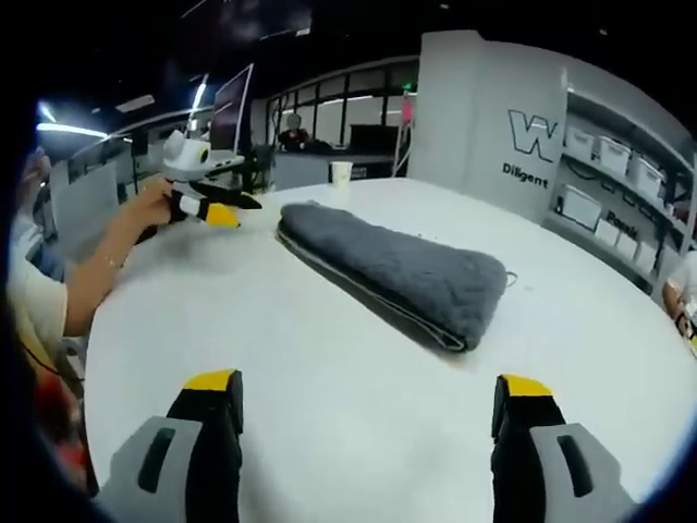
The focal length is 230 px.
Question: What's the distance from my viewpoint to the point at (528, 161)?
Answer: Estimated at 1.704 metres.

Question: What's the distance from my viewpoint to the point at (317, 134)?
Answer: Estimated at 4.330 metres.

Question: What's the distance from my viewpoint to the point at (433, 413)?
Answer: Estimated at 0.153 metres.

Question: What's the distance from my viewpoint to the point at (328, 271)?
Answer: Estimated at 0.312 metres.

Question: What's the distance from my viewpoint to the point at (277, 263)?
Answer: Estimated at 0.320 metres.

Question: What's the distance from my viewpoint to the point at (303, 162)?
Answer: Estimated at 2.236 metres.

